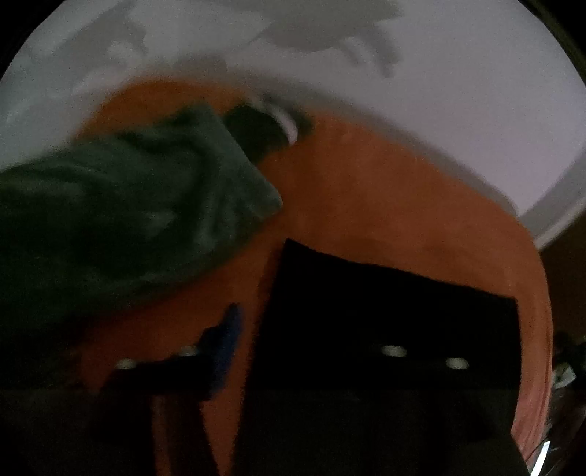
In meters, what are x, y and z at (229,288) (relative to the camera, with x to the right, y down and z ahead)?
(-0.054, 0.037, 0.191)

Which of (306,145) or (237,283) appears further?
(306,145)

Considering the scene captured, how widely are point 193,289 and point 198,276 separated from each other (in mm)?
12

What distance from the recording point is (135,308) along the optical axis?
0.529 feet

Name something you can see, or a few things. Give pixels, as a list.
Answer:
- green cloth (128, 197)

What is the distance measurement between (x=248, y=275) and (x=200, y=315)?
5.6 centimetres

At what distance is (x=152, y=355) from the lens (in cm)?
14.7

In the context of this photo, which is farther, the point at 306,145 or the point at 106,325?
the point at 306,145

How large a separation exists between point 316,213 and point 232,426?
0.22 meters

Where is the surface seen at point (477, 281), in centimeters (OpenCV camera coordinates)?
(26.5, 5.0, 23.9)

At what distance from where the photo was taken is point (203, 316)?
17.4cm

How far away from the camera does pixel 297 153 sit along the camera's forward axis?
0.29m

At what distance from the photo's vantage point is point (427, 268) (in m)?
0.23

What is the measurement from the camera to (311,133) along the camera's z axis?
1.023 ft

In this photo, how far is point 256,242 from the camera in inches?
8.61

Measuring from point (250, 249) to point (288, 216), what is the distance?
5.5 centimetres

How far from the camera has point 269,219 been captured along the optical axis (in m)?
0.23
